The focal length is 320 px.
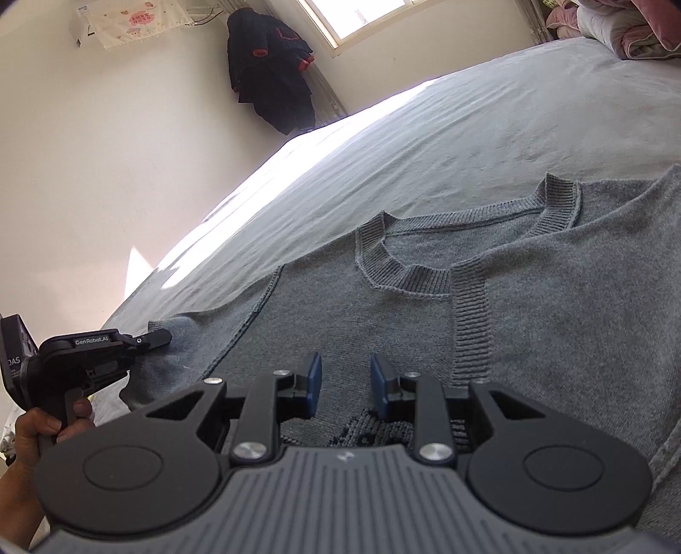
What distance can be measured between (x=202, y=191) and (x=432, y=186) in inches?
71.30

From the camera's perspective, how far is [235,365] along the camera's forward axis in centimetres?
24.9

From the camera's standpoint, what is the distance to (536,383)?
10.2 centimetres

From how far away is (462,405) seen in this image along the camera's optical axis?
86 mm

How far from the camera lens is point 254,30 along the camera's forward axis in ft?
5.546

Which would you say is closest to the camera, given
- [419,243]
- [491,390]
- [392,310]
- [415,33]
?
[491,390]

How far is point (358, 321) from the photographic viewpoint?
22.0cm

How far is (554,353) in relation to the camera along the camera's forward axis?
0.341 ft

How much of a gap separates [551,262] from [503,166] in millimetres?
194

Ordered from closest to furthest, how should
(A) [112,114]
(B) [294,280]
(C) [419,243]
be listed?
(C) [419,243]
(B) [294,280]
(A) [112,114]

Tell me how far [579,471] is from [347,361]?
15.0 centimetres

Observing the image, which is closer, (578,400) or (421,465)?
(421,465)

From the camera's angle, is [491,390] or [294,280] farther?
[294,280]

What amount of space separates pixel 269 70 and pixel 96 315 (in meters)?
1.917

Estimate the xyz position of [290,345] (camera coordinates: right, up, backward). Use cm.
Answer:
(-4.0, -4.8, -23.5)

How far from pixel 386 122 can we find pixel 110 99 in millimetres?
1717

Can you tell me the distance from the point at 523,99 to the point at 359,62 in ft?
6.839

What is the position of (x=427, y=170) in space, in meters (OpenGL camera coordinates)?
(0.105, 0.141, -0.372)

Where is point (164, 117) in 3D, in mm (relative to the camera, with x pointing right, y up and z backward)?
(-1132, 1045, -1562)

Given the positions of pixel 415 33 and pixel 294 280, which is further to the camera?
pixel 415 33

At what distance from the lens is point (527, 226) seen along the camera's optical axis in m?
0.195

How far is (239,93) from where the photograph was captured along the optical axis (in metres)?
1.946

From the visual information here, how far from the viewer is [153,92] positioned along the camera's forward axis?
4.849 feet
